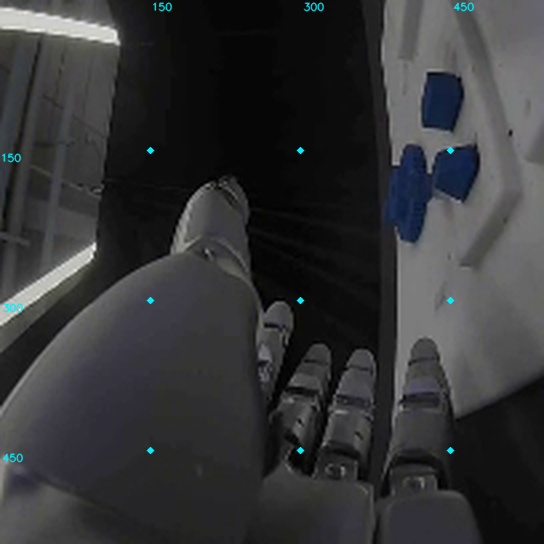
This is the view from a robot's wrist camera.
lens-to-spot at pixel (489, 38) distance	4.5 in
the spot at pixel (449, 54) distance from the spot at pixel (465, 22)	0.7 in
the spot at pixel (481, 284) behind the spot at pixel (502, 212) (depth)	0.9 in
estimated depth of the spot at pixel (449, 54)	6.0 in
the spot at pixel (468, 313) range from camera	6.0 in
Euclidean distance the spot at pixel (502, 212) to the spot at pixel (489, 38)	2.0 in
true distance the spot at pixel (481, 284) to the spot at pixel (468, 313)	0.6 in
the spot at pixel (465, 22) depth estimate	5.3 in
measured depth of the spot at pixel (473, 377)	5.5 in
